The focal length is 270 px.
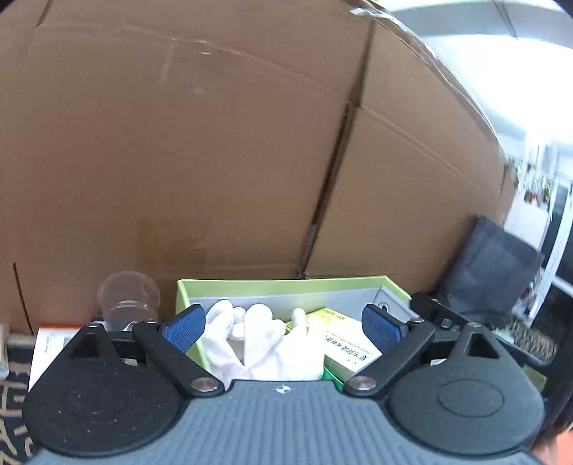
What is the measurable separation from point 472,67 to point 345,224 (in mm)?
2290

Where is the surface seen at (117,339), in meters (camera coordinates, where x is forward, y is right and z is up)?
(0.081, -0.063, -0.036)

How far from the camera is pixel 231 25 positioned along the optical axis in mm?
179

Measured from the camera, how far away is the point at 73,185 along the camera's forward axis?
0.172 meters

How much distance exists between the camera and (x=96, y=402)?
0.045m

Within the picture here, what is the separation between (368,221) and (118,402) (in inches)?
14.67

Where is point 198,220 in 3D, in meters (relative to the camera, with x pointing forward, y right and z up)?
(0.252, -0.086, 0.024)

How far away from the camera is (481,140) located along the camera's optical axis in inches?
18.83

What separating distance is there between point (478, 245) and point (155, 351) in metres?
0.701

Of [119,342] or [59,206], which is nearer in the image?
[119,342]

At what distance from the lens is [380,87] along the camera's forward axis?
28.6 cm

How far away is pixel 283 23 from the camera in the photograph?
7.87 inches

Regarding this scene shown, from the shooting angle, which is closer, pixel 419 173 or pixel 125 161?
pixel 125 161

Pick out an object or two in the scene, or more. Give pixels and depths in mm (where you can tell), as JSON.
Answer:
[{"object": "clear plastic cup", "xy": [127, 300]}, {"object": "yellow-green printed carton", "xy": [345, 343]}, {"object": "lime-green box", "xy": [287, 284], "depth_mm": 289}, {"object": "white booklet", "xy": [50, 343]}]

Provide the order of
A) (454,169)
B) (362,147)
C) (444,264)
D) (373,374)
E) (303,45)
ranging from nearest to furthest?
(373,374)
(303,45)
(362,147)
(454,169)
(444,264)

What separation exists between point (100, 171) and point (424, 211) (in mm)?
493

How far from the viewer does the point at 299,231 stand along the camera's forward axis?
325 millimetres

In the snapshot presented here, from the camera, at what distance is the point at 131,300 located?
235 millimetres
